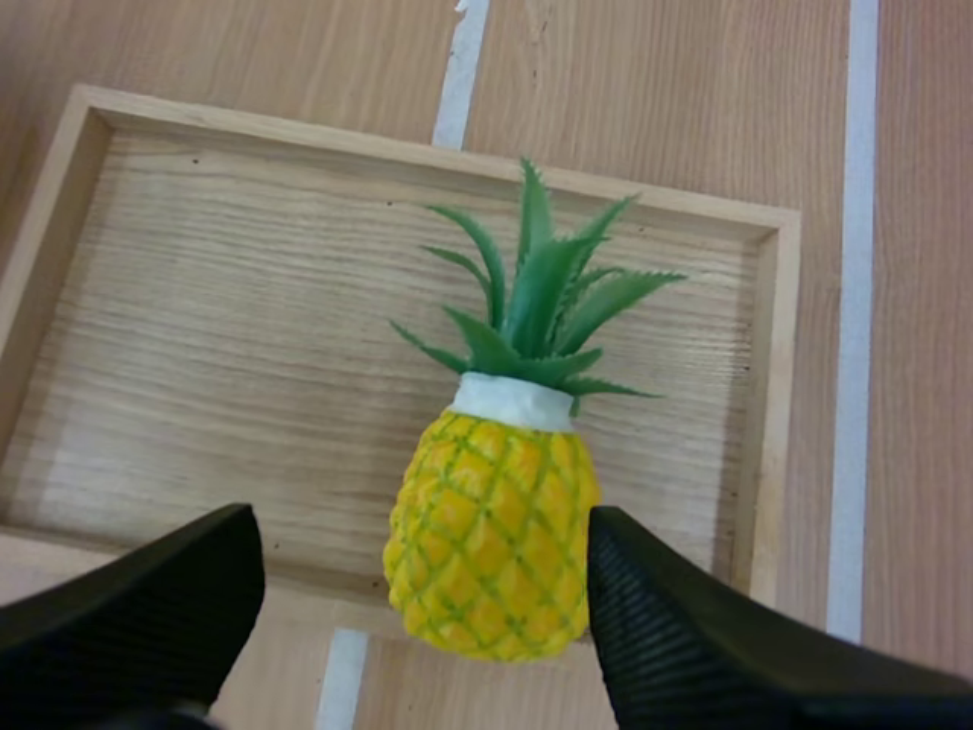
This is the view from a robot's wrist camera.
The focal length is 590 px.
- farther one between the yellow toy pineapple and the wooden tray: The wooden tray
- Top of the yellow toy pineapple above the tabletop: 3 in
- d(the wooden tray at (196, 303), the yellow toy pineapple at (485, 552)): 5 in
